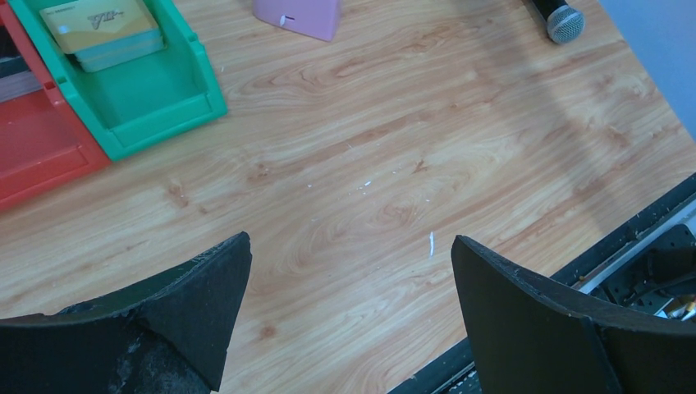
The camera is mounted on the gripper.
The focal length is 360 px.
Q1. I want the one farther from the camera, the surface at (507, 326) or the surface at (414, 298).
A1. the surface at (414, 298)

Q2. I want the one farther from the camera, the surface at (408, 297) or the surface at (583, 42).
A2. the surface at (583, 42)

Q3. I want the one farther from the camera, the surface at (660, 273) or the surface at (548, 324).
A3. the surface at (660, 273)

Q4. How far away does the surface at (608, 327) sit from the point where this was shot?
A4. approximately 61 mm

